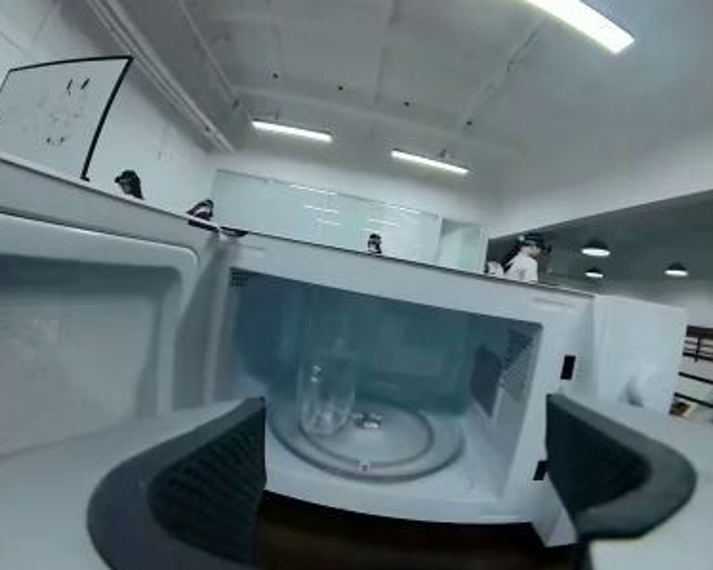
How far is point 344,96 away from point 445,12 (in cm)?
234.0

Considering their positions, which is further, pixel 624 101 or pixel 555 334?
pixel 624 101

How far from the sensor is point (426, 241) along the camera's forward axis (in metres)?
5.171

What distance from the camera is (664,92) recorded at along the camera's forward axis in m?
1.489

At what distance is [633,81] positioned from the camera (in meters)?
1.772

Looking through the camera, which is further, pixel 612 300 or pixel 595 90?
pixel 595 90

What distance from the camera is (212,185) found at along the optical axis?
511.0 centimetres

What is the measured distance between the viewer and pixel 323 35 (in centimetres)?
294.1

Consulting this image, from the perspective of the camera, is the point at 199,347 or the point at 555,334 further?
the point at 199,347

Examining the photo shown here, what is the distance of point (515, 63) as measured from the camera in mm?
2485

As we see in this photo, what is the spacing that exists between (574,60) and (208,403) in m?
4.034

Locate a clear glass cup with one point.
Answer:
(325, 397)

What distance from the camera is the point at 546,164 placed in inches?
141.18

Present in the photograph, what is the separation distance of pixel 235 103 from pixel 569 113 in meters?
4.917

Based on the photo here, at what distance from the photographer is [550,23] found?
175.4cm

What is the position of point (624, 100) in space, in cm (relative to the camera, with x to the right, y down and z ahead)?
(299.3, -212.6, 200.8)

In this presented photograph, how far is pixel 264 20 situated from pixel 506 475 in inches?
176.92

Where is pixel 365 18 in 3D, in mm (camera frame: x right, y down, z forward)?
(-41, -3034, 2535)
